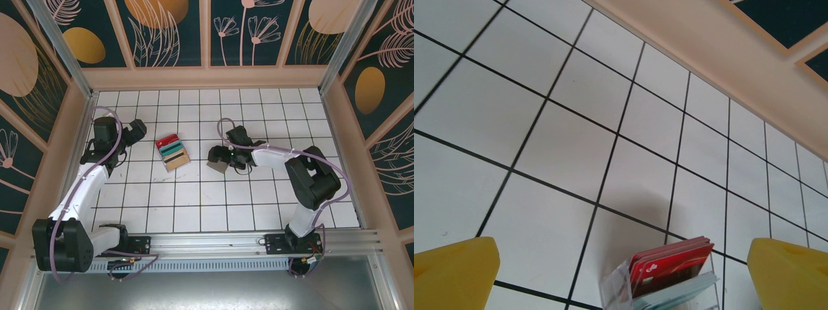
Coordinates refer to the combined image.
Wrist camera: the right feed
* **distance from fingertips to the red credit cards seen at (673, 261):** 6.2 inches
